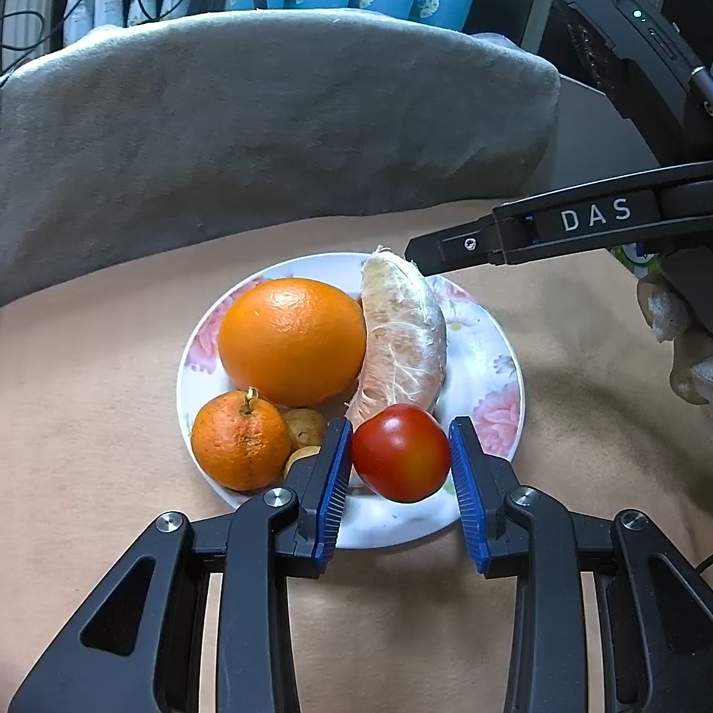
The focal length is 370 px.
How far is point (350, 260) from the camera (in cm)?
23.8
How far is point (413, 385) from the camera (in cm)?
14.8
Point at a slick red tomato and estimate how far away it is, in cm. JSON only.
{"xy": [400, 449], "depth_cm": 10.5}
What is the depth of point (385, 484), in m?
0.106
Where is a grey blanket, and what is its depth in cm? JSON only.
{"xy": [150, 138], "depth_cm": 18.9}
